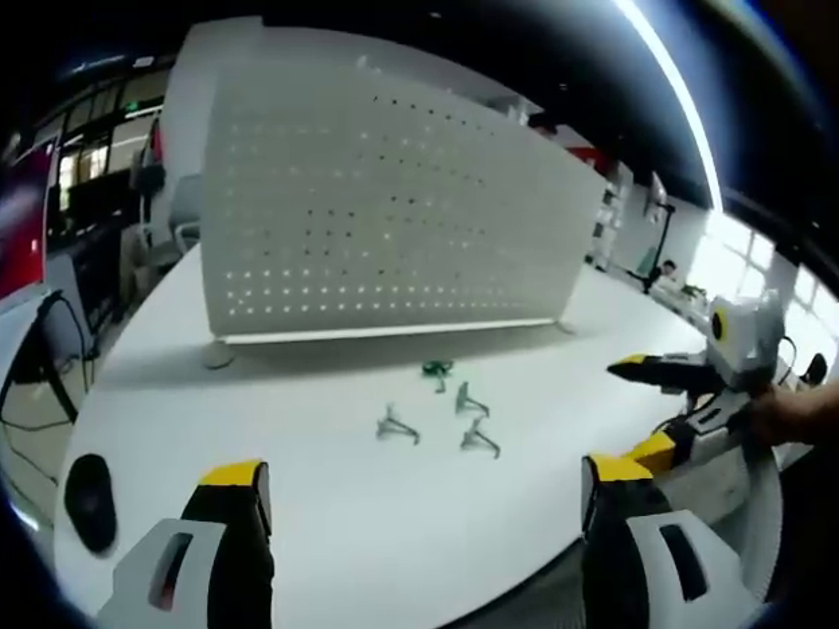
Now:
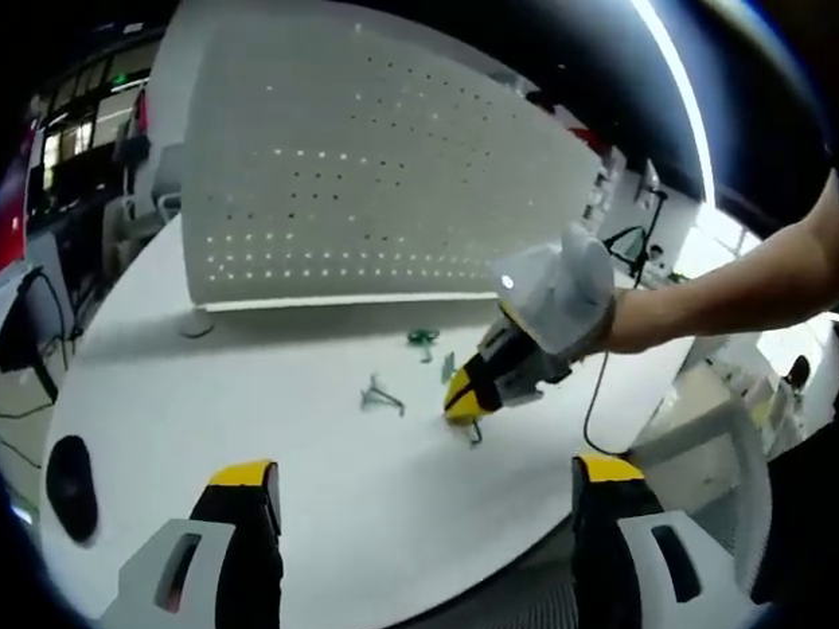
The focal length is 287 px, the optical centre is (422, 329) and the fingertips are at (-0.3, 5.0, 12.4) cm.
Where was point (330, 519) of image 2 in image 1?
[341, 539]
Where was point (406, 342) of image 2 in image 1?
[421, 373]
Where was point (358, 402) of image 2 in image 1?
[374, 432]
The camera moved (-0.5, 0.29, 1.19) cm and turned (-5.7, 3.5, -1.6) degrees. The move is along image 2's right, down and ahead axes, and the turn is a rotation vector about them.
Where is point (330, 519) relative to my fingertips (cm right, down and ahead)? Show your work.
Same point in image 1: (341, 539)
Lens distortion: too large to triangulate
Estimated depth ≈ 16.8 cm
Right of the camera ≈ -6.8 cm
Down from the camera ≈ 13.9 cm
Offset = (right, down, depth) - fingertips = (-6.8, 13.9, 16.8) - (-0.3, 5.0, 12.4) = (-6.5, 8.9, 4.4) cm
Is that point where the fingertips would close? no
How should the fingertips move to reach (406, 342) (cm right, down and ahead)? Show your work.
Same point in image 1: (421, 373)
Lens distortion: small
Corrected for the turn = (421, 373) rotated by (5.7, -3.5, 1.6) degrees = (403, 344)
Shift in x = 403 - 406 = -3 px, too small to triangulate
Estimated depth ≈ 37.0 cm
Right of the camera = (x - centre x) * depth / focal length = (406 - 422) * 37.0 / 287 = -2.1 cm
Down from the camera = (y - centre y) * depth / focal length = (342 - 329) * 37.0 / 287 = 1.7 cm
Offset = (right, down, depth) - fingertips = (-2.1, 1.7, 37.0) - (-0.3, 5.0, 12.4) = (-1.8, -3.3, 24.6) cm
Is that point where the fingertips would close? no
